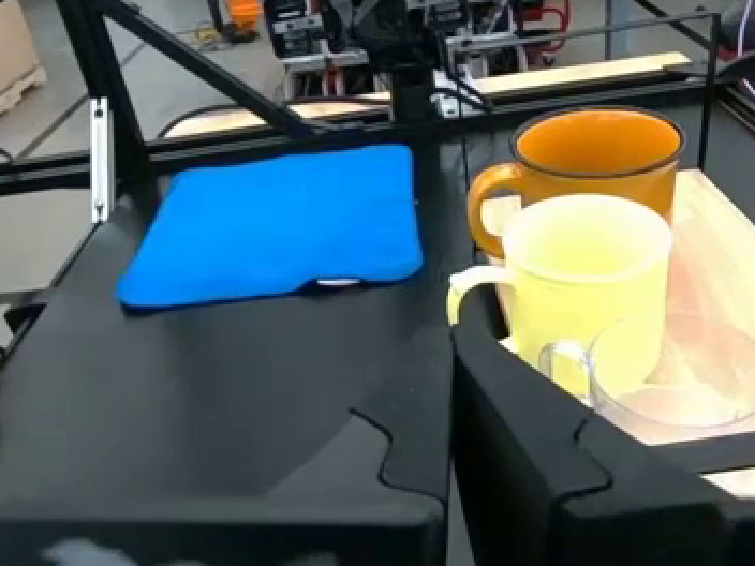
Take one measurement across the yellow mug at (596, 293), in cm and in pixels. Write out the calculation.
True size ~ 9.2 cm
Edges: (504, 238), (661, 331)
Apparent size = sqrt((661 - 504)**2 + (331 - 238)**2) = 182 px
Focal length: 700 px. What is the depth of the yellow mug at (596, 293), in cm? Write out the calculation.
Depth = focal length * true size / apparent size = 700 * 9.2 / 182 = 35.4 cm
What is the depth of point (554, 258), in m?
0.387
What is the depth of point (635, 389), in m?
0.384
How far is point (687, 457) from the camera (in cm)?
34.4
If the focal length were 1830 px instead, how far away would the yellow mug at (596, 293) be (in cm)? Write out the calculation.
Depth = focal length * true size / apparent size = 1830 * 9.2 / 182 = 92.5 cm
